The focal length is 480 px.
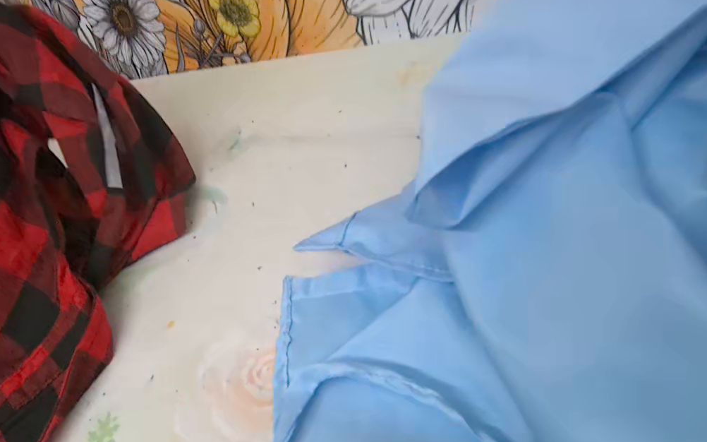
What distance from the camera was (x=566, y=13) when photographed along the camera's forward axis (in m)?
0.209

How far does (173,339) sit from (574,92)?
231 millimetres

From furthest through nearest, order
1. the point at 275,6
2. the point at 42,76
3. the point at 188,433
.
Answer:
the point at 275,6, the point at 42,76, the point at 188,433

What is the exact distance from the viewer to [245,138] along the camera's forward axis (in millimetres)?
430

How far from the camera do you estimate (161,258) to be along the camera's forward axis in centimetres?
34.3

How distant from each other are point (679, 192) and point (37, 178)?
332mm

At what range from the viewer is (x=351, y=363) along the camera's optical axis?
0.770ft

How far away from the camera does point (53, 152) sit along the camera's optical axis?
1.039 feet

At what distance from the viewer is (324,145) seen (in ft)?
1.289

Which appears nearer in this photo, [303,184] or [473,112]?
[473,112]

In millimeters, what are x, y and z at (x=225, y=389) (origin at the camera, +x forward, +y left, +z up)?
(251, 72, -89)

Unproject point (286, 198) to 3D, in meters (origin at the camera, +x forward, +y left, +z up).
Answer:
(0.359, 0.052, 0.015)

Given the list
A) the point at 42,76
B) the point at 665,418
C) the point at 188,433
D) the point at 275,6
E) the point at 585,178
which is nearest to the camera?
the point at 665,418

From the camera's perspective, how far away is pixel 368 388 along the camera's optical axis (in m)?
0.236

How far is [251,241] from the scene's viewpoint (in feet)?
1.097

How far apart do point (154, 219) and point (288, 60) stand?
0.776 ft

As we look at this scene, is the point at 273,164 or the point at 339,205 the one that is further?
the point at 273,164

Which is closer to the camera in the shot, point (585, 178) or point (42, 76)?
point (585, 178)

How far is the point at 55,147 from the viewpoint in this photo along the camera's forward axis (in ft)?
1.035

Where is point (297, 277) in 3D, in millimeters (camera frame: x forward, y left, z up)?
(297, 36, -33)

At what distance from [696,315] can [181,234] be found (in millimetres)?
301

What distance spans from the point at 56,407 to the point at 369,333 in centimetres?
19.5

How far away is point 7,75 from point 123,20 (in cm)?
34.3
